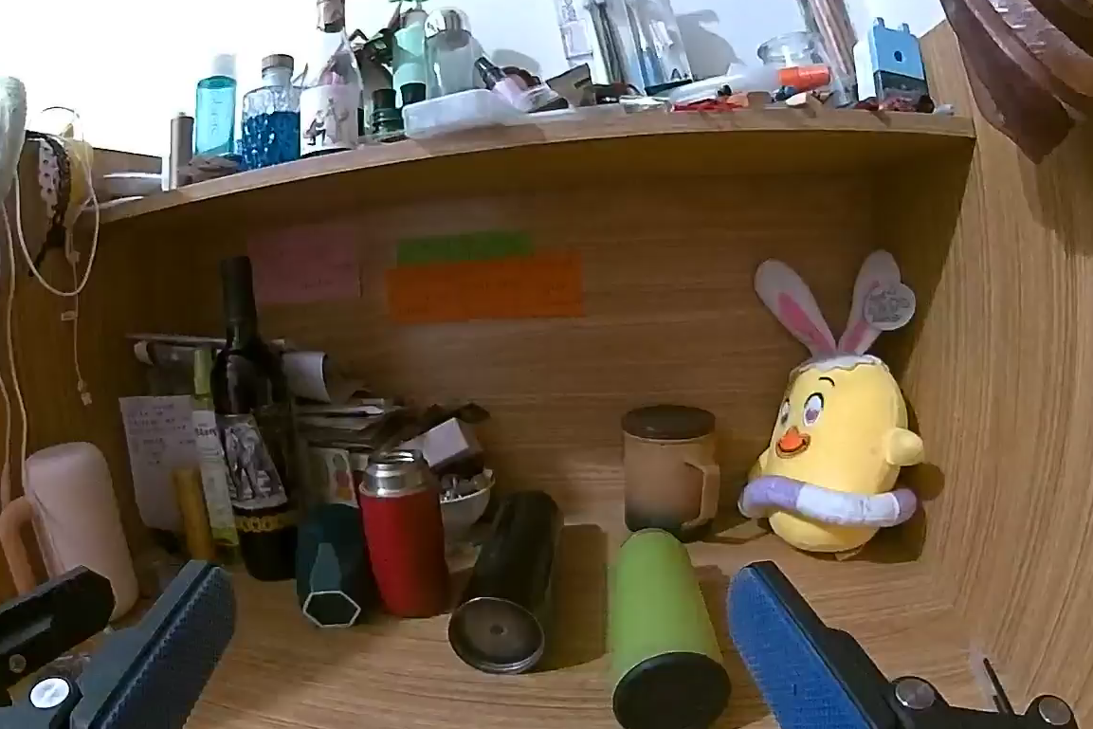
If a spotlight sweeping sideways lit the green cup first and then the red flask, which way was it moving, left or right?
left
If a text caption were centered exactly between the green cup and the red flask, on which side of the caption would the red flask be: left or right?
left
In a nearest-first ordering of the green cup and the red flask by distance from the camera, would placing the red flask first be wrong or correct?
wrong
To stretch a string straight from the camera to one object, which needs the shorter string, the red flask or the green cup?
the green cup
